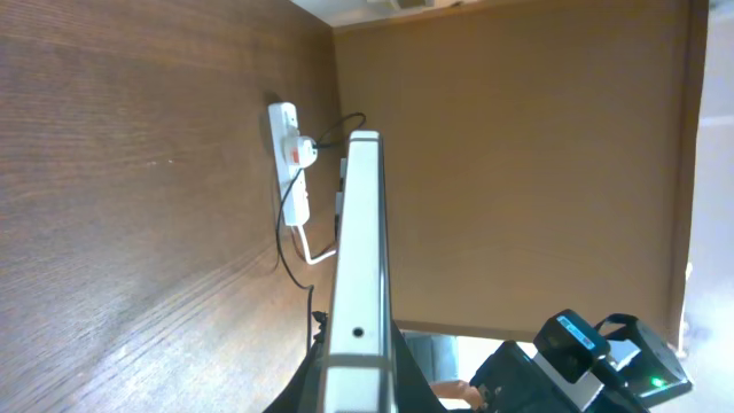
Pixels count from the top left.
Question: what depth is the spot at pixel (x=621, y=53) at
Tell me briefly.
Answer: 79.8 centimeters.

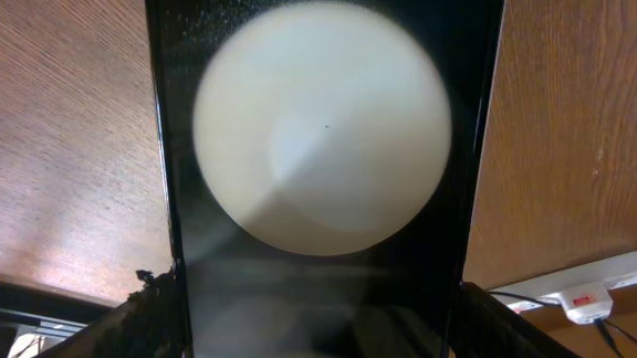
Question: what depth is the spot at pixel (x=47, y=50) at
Tell me briefly.
Answer: 15.7 centimeters.

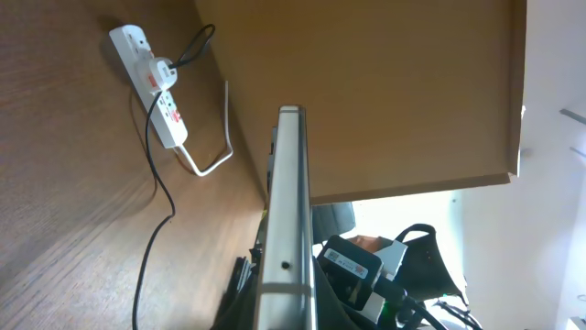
Question: what depth is the spot at pixel (x=368, y=17) at
Tell me briefly.
Answer: 75.2 centimeters.

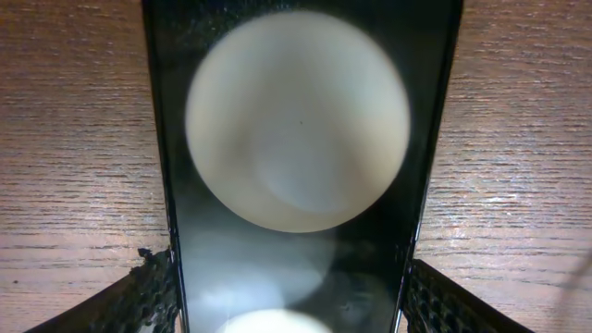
Question: what depth is the spot at pixel (x=128, y=277) at
Tell me briefly.
Answer: 7.4 centimeters.

